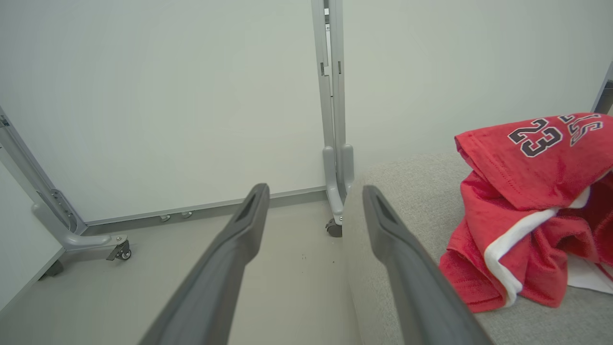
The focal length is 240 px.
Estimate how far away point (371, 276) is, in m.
0.315
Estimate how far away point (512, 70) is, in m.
0.714
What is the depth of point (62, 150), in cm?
72.3
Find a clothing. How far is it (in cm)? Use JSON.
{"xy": [531, 201], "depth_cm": 19.9}
